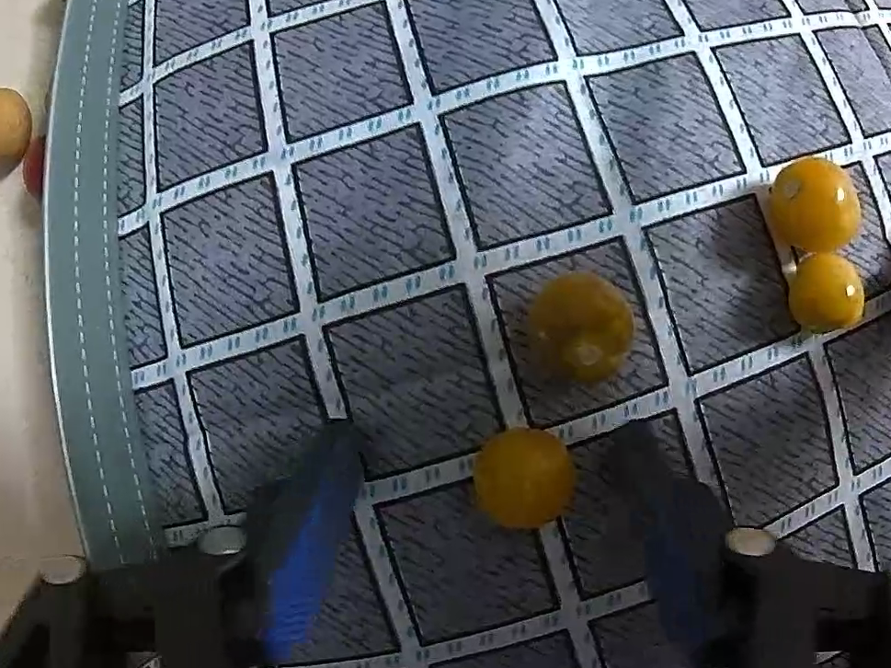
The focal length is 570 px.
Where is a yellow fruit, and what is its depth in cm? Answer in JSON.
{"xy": [525, 468], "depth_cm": 11.0}
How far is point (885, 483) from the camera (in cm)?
11.9
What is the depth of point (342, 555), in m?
0.119
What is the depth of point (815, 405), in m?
0.124
